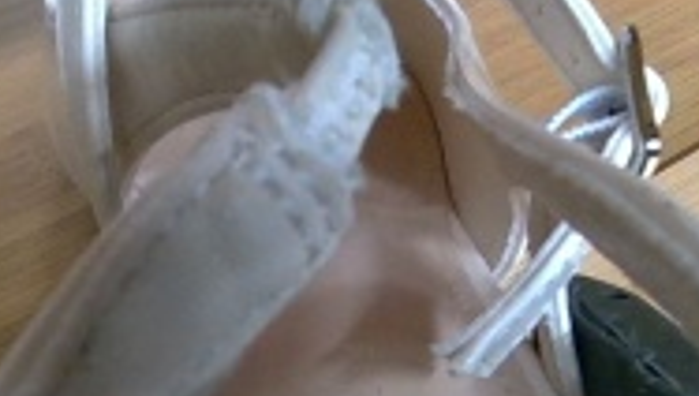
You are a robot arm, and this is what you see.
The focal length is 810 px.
Report the depth value at the surface at (162,360).
1. 7.0 cm 2. 14.8 cm
=> 1
What distance separates the surface at (57,338) from the camera?
1. 9.5 cm 2. 6.6 cm
=> 2
For the surface at (368,319) and the surface at (57,394), how much farther from the camera is the first?
1. 11.1 cm 2. 3.2 cm 3. 6.0 cm
=> 2
depth of the surface at (39,222)
1. 30.9 cm 2. 15.8 cm
=> 2
Does the camera see the surface at (558,169) from a shorter distance than the surface at (413,222)?
1. Yes 2. No
=> 1
Straight-line distance, the surface at (57,338) to the surface at (368,319)?
1. 6.1 cm 2. 4.0 cm 3. 9.3 cm
=> 2
